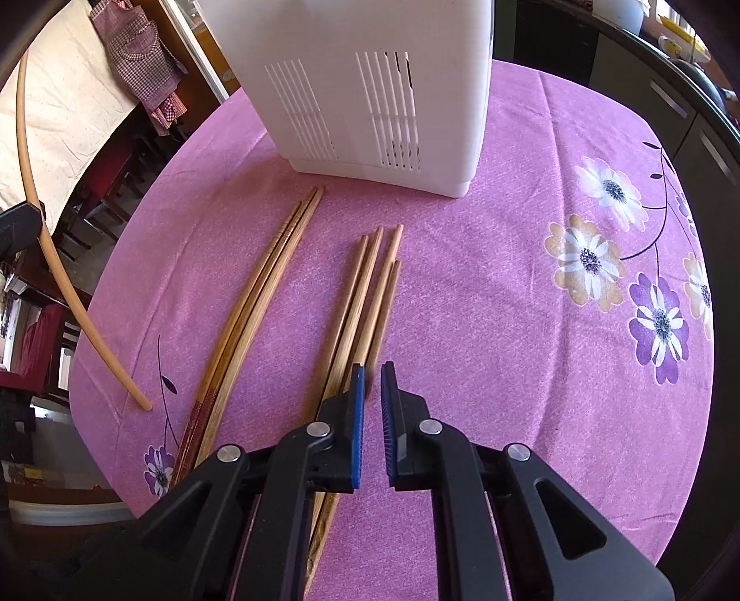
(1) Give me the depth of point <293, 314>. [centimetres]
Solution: 15.6 cm
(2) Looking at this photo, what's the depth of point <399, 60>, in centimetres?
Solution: 8.4 cm
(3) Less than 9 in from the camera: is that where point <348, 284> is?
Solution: yes
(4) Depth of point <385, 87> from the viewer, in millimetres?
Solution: 101 mm
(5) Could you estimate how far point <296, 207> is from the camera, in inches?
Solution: 7.2 in
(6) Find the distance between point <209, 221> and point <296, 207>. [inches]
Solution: 3.3 in
